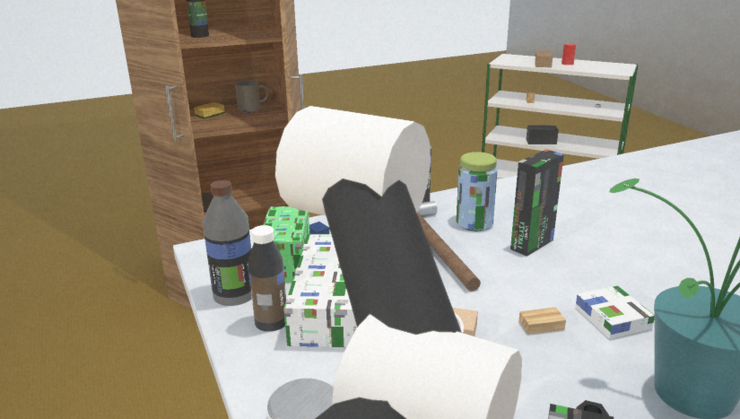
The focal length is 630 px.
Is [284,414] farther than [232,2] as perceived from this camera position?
No

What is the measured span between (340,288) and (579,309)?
365mm

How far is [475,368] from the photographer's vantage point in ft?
1.03

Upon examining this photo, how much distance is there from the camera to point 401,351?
0.33 m

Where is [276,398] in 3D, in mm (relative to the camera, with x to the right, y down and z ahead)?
(-110, 224, 751)

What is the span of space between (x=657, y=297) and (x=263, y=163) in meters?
2.02

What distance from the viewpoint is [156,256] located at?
2.65m

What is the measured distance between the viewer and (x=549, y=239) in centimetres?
115.1

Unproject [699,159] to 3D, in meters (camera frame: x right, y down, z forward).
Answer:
(0.789, -0.120, 1.520)

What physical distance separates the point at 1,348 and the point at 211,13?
1.36 meters

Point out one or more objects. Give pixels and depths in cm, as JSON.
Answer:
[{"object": "hammer", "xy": [445, 250], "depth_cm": 108.8}, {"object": "block", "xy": [542, 320], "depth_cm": 91.2}, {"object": "bottle", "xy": [227, 247], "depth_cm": 94.5}, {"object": "jar", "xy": [476, 191], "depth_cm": 116.0}]

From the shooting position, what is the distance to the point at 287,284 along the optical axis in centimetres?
104.2

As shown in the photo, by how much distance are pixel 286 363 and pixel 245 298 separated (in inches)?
6.67

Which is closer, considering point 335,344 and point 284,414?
point 284,414

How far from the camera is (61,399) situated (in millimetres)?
1884

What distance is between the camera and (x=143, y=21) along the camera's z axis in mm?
1857

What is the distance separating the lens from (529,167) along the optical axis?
105.0 centimetres
